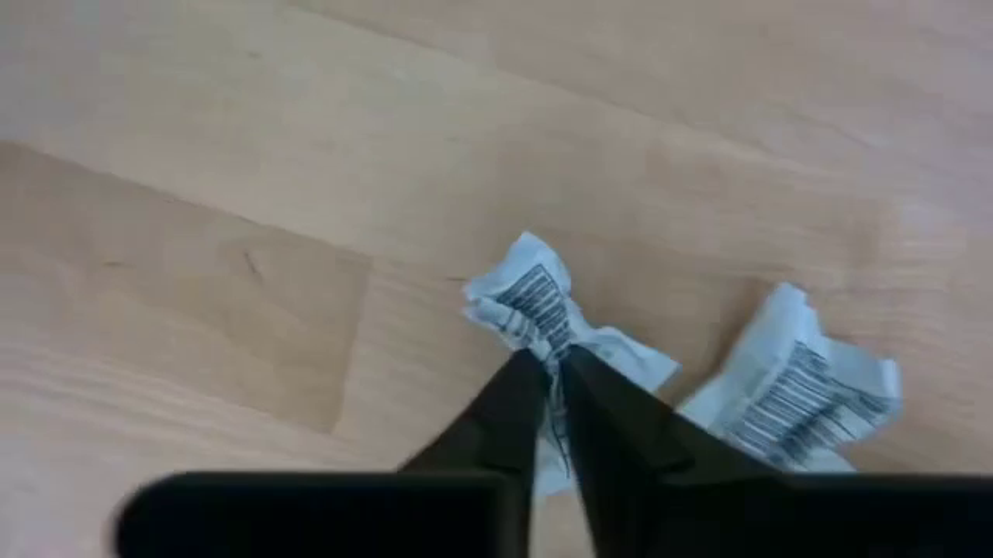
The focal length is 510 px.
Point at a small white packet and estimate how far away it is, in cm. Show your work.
Pixel: (801, 394)
Edges: (735, 347), (854, 439)
Size in the image = sqrt((854 - 735)^2 + (439 - 347)^2) = 150 px
Physical size ≈ 3.2 cm
Depth = focal length * physical size / size in the image = 510 * 3.2 / 150 = 10.9 cm
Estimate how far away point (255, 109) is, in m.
0.113
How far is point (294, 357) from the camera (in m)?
0.125
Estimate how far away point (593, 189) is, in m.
0.107
